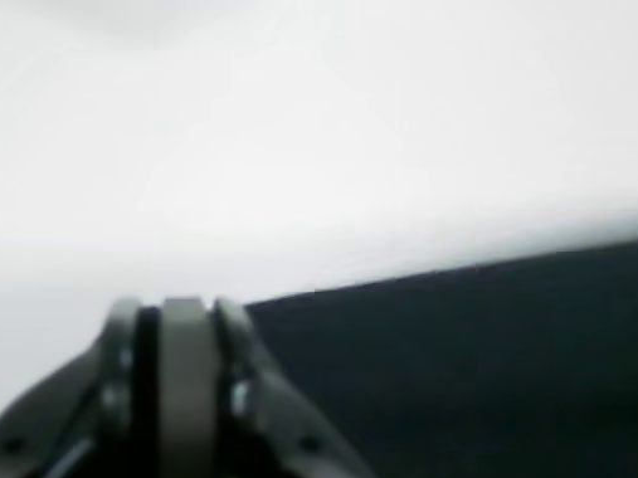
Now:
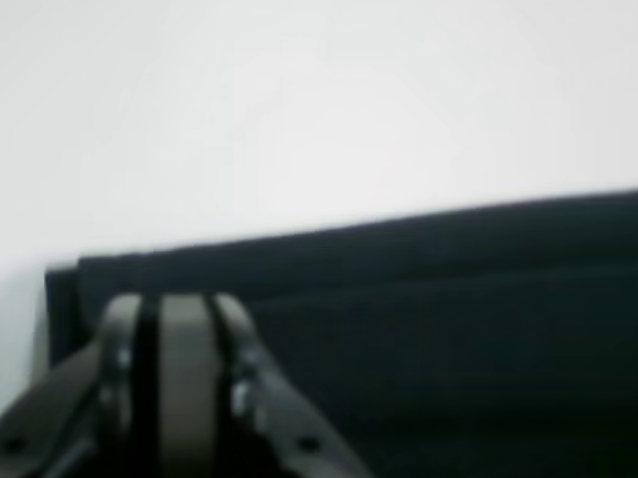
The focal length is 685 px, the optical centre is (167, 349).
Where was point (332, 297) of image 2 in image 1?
moved
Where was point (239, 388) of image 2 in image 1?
on the gripper
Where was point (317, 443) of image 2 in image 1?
on the gripper
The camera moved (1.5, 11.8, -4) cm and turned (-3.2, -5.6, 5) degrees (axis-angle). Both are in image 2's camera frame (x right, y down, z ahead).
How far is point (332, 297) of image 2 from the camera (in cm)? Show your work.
Match in image 1: it moved, so can't triangulate
Depth by eye ≈ 17.2 cm
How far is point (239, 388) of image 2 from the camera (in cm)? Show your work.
Match in image 1: it moves with the camera, so can't triangulate
Depth by eye ≈ 9.7 cm
